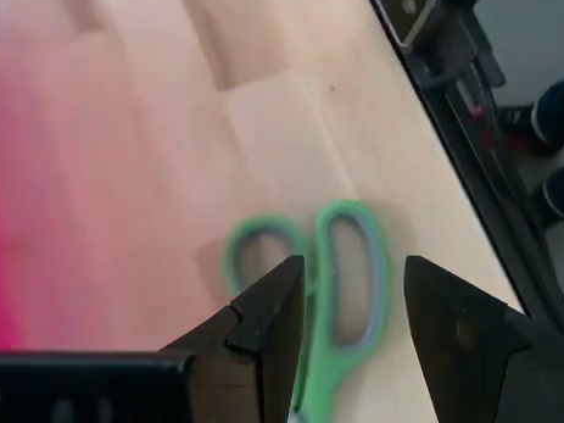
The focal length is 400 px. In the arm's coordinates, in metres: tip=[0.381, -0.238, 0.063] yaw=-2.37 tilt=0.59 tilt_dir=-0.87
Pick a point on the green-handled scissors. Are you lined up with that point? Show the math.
Green-handled scissors: pixel (341, 271)
Where the gripper would land: (338, 287)
Gap right in the image: about 0.001 m
Gap up in the image: about 0.007 m
Image right, in the arm's axes = (cos(yaw), sin(yaw)) = (cos(-2.37), sin(-2.37)) = (-0.717, -0.697)
Image up, in the arm's axes = (-sin(yaw), cos(yaw)) = (0.697, -0.717)
Move = gap right * image right + gap up * image up = 0.001 * (-0.717, -0.697) + 0.007 * (0.697, -0.717) = (0.004, -0.006) m
Target = tip + move = (0.381, -0.238) + (0.004, -0.006) = (0.385, -0.244) m
Length of the move = sqrt(0.004^2 + (-0.006)^2) = 0.007 m
Lined up (within 0.02 m)? 0.007 < 0.02, so yes
